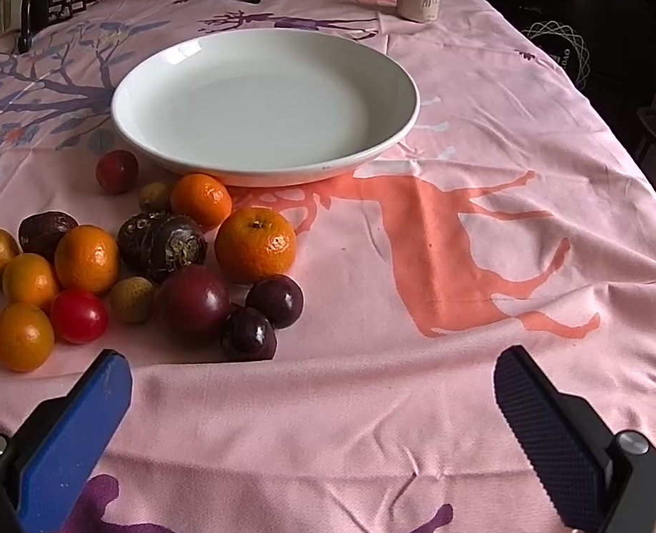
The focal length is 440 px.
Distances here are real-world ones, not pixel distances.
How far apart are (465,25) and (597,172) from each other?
14.28 inches

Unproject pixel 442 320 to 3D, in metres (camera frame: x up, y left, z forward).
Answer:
(-0.031, -0.064, 0.237)

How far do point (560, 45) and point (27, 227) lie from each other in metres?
1.472

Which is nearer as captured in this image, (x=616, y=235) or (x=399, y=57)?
(x=616, y=235)

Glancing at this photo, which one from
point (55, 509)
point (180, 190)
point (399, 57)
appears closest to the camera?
point (55, 509)

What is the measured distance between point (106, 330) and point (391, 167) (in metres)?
0.227

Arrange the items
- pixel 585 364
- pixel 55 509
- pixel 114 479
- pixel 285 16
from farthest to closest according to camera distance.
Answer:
pixel 285 16 → pixel 585 364 → pixel 114 479 → pixel 55 509

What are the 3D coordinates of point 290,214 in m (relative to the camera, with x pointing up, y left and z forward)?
(0.034, 0.025, 0.285)

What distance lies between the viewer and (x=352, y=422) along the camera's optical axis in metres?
0.189

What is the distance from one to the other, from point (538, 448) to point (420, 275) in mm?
176

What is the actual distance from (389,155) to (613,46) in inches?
53.60

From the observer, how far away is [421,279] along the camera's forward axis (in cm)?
25.6

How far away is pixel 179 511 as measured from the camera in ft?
0.512

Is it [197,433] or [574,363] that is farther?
[574,363]

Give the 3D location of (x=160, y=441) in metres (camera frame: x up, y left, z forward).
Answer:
(-0.078, 0.072, 0.171)

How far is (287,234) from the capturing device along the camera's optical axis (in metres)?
0.239

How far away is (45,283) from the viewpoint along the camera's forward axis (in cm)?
20.7

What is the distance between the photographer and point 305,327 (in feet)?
0.756

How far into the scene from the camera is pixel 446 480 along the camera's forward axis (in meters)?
0.173

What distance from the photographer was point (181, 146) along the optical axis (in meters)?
0.314

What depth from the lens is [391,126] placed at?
32.2cm

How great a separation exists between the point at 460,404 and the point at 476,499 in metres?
0.049

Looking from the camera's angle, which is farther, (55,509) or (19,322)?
(19,322)
